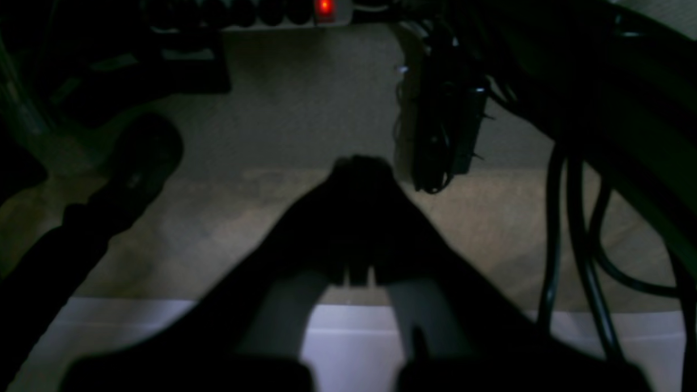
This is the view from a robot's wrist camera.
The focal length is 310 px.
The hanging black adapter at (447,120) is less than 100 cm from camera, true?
Yes.
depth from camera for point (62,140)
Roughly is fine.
74 cm.
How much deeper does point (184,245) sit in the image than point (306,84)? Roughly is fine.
31 cm.
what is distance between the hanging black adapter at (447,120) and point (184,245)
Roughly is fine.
81 cm.
